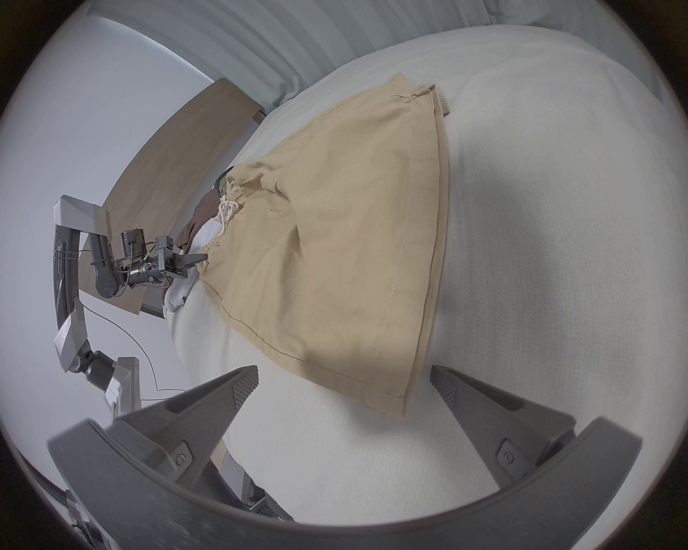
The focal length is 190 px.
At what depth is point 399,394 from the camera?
0.089m

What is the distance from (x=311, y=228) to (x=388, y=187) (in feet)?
0.258

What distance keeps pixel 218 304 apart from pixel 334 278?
8.03 inches

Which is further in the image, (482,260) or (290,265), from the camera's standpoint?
(290,265)

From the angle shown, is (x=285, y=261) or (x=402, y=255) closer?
(x=402, y=255)

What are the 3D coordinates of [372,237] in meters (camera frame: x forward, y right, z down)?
(0.138, 0.022, -0.028)

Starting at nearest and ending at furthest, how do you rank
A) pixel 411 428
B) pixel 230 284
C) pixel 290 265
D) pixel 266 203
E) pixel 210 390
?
1. pixel 210 390
2. pixel 411 428
3. pixel 290 265
4. pixel 230 284
5. pixel 266 203

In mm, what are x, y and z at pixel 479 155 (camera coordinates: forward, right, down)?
(105, 104, -91)

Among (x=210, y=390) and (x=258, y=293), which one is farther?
(x=258, y=293)

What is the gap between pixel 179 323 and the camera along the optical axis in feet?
1.238

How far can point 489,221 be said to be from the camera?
0.092 metres

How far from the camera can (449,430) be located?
0.069 metres

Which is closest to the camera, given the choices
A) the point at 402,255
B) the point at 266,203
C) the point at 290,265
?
the point at 402,255

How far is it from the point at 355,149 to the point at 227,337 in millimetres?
255

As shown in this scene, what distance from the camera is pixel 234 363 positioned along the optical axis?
0.183 metres

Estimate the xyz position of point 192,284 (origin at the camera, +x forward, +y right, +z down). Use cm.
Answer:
(38.6, -37.7, 2.3)

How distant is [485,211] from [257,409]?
243 mm

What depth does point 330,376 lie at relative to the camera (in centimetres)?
11.3

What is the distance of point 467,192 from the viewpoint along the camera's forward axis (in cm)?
10.5

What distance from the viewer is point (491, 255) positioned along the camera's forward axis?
87 millimetres

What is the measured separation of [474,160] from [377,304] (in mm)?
130

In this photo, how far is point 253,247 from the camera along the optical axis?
207 mm

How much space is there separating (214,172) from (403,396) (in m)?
1.279
